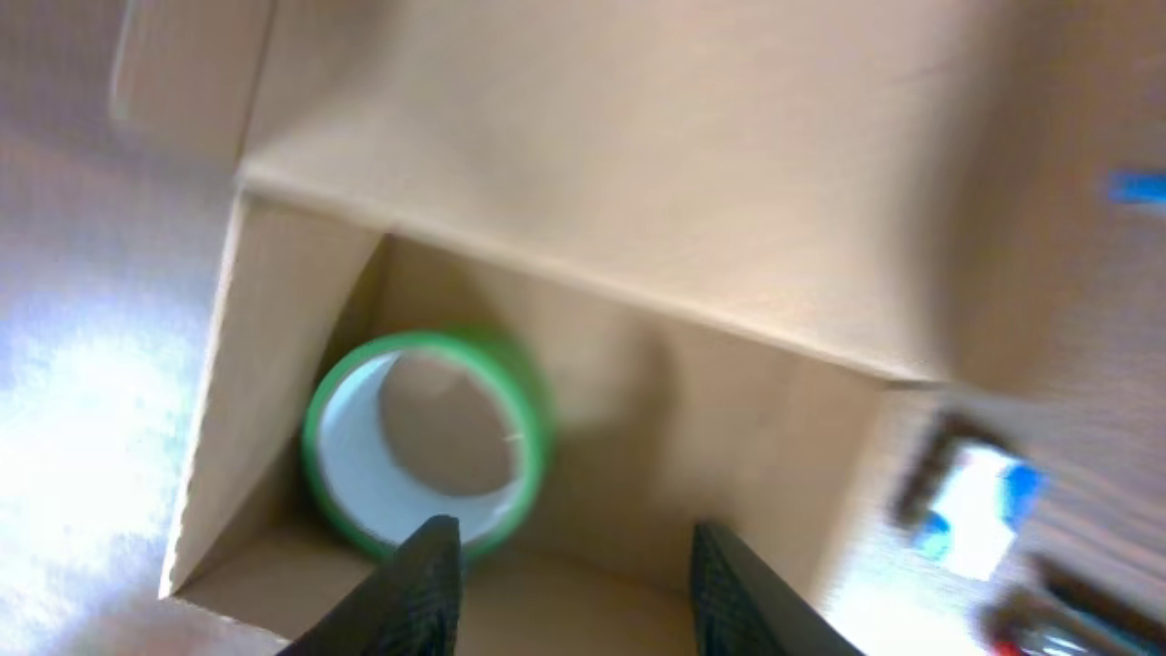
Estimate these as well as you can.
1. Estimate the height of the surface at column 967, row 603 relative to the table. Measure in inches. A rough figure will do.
0 in.
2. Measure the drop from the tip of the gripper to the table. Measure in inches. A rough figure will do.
7 in.
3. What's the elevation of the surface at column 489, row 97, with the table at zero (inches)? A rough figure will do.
4 in.
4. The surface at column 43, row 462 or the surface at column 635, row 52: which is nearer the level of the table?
The surface at column 43, row 462.
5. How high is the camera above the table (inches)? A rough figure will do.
10 in.
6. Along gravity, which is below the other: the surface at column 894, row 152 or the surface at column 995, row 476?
The surface at column 995, row 476.
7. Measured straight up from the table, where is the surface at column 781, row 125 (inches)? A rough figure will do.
4 in.
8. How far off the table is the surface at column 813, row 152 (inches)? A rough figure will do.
4 in.
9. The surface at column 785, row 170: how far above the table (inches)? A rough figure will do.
4 in.
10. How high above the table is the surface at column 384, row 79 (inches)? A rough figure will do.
4 in.
